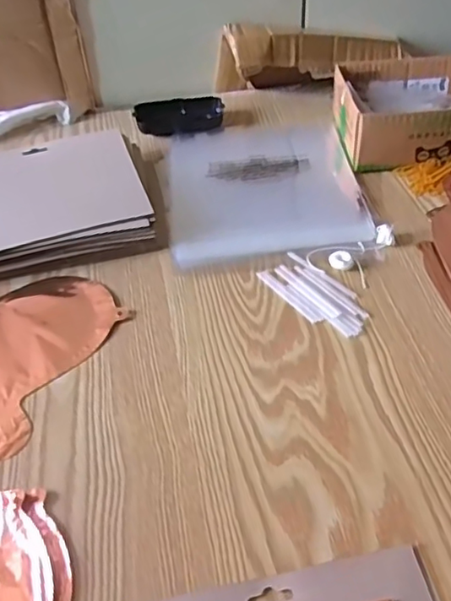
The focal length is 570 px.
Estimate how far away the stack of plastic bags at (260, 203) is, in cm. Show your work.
Edges: (168, 216), (361, 188)
Actual span: about 21.8 cm
Span in the image = sqrt((361 - 168)^2 + (216 - 188)^2) = 195 px
Distance from the camera = focal length * actual span / span in the image = 570 * 21.8 / 195 = 63.7 cm
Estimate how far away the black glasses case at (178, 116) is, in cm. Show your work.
Edges: (133, 117), (224, 106)
Actual span: about 11.6 cm
Span in the image = sqrt((224 - 133)^2 + (117 - 106)^2) = 92 px
Distance from the camera = focal length * actual span / span in the image = 570 * 11.6 / 92 = 71.9 cm
